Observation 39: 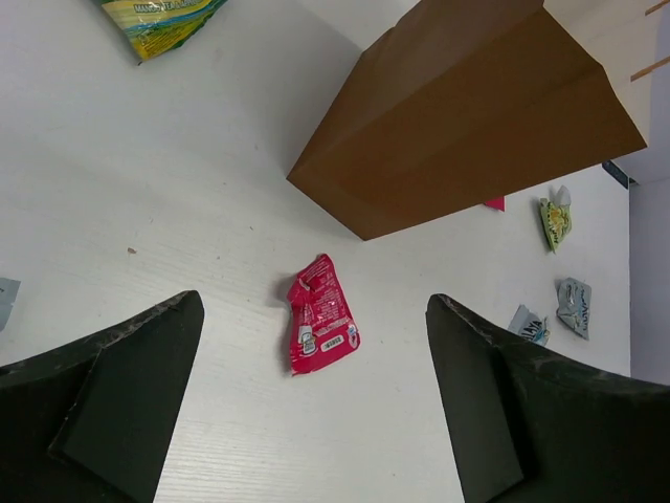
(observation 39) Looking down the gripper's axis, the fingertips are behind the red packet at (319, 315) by 128 mm.
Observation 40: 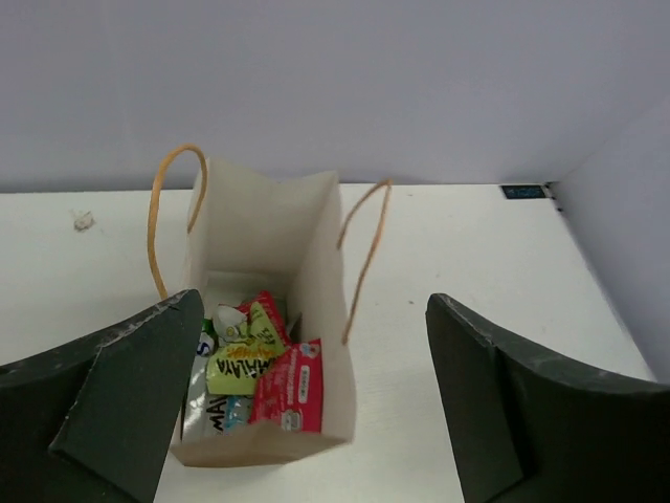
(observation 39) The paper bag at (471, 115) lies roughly 187 mm from the fingertips.
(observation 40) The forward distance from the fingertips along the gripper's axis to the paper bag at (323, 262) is 140 mm.
